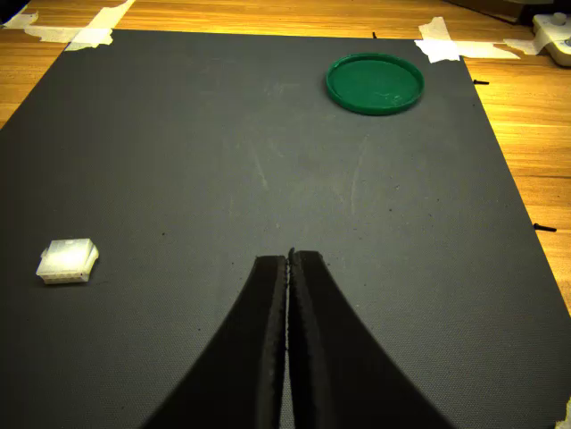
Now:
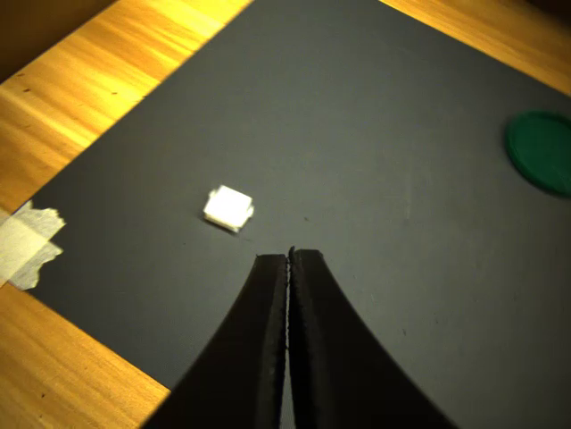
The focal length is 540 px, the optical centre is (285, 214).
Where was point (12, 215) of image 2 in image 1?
out of view
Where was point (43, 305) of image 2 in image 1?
out of view
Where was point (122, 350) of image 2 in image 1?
out of view
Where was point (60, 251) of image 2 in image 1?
out of view
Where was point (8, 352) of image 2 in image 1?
out of view
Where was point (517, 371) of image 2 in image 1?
[428, 336]
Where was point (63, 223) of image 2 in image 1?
out of view
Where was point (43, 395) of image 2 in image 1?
out of view
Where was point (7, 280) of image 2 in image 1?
out of view
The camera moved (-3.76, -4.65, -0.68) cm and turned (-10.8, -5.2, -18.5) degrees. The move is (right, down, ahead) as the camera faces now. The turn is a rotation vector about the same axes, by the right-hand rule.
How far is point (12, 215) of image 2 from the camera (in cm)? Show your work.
Same point in image 1: out of view, so can't triangulate
Depth ~ 29.6 cm
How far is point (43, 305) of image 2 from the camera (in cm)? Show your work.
Same point in image 1: out of view, so can't triangulate
Depth ~ 27.5 cm
